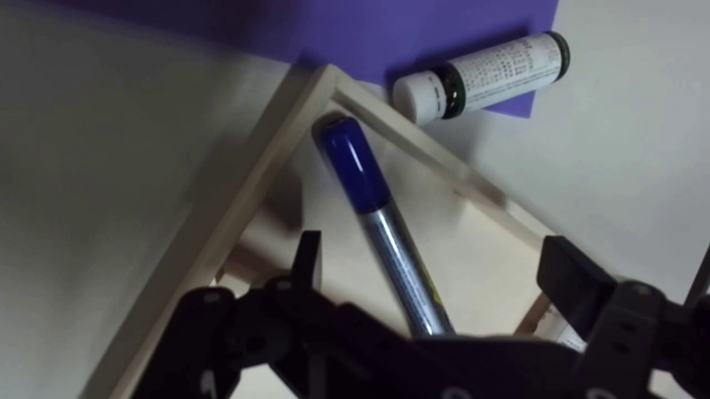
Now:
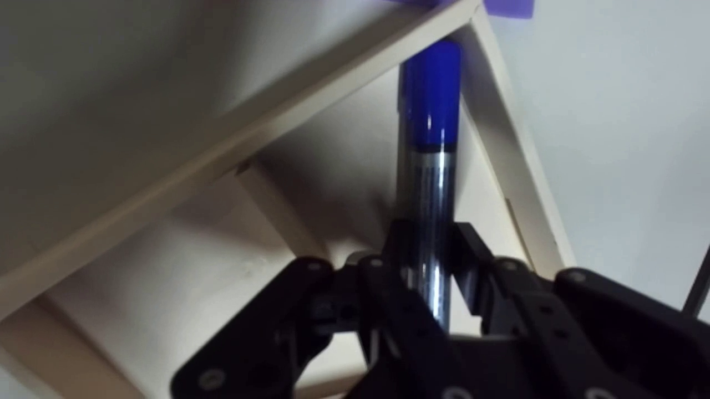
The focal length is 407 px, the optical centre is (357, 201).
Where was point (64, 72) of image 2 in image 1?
[177, 126]
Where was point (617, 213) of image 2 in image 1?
hidden
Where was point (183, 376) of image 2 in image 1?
on the gripper
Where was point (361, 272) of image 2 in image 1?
on the gripper
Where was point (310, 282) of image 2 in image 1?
on the gripper
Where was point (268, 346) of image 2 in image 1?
on the gripper
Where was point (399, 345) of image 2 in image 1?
on the gripper
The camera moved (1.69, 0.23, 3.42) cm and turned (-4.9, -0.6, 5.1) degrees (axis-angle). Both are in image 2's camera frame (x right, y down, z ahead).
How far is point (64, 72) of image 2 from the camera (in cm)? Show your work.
In image 1: (177, 126)
Lens distortion: small
Without the rotation = (177, 126) rotated by (4.9, 0.6, -5.1) degrees = (171, 106)
Shift in x = 171 - 64 = 107 px
Pixels from centre = 171 - 357 = -186 px
Depth = (focal length × move right - pixels from centre × move ahead) / shift = (407 × 1.69 - (-186) × 3.42) / 107 = (687.83 - (-636.12)) / 107 = 1323.95 / 107 = 12.4 cm
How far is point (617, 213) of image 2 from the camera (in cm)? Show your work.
In image 1: hidden, so can't triangulate
Depth ≈ 21.9 cm
